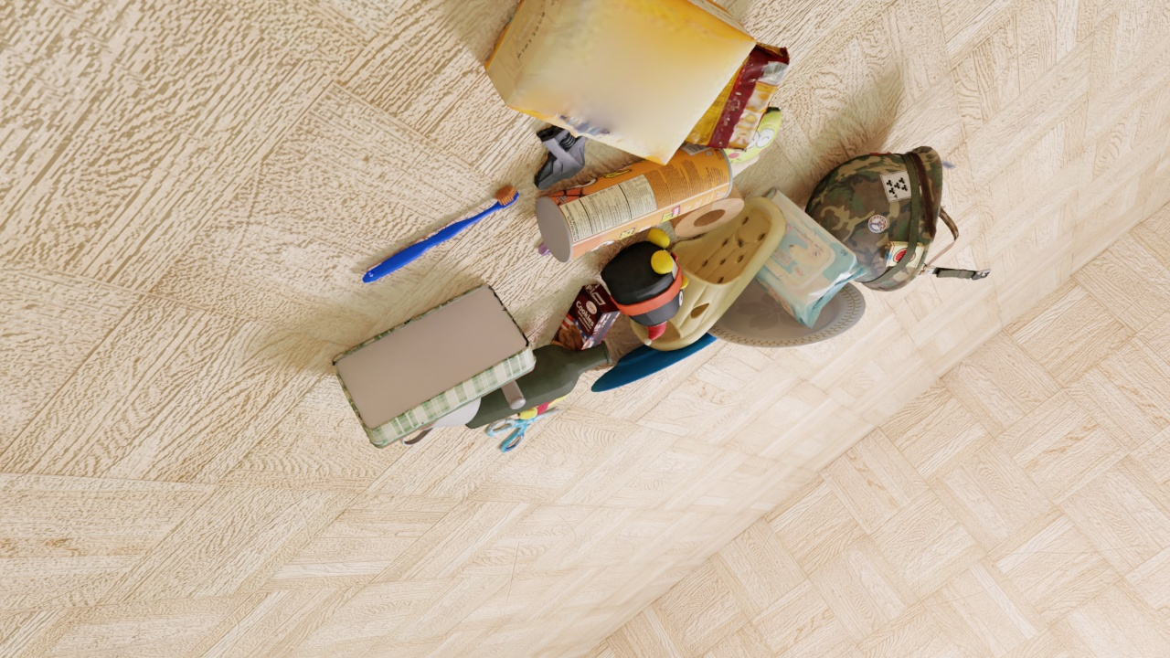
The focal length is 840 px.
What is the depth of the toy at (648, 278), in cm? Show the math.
Edges: (612, 258), (663, 333)
Physical size across the view ≈ 11.7 cm
Size in pixels = √((663 - 612)² + (333 - 258)²) = 91 px
Depth = focal length × physical size / size in pixels = 840 × 11.7 / 91 = 108.0 cm
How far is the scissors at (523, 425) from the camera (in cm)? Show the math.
Edges: (501, 451), (555, 407)
Physical size across the view ≈ 10.9 cm
Size in pixels = √((555 - 501)² + (451 - 407)²) = 70 px
Depth = focal length × physical size / size in pixels = 840 × 10.9 / 70 = 130.8 cm
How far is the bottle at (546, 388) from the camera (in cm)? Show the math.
Edges: (479, 403), (609, 353)
Physical size across the view ≈ 18.1 cm
Size in pixels = √((609 - 479)² + (403 - 353)²) = 139 px
Depth = focal length × physical size / size in pixels = 840 × 18.1 / 139 = 109.4 cm
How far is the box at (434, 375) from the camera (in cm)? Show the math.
Edges: (350, 404), (517, 324)
Physical size across the view ≈ 20.8 cm
Size in pixels = √((517 - 350)² + (404 - 324)²) = 185 px
Depth = focal length × physical size / size in pixels = 840 × 20.8 / 185 = 94.4 cm
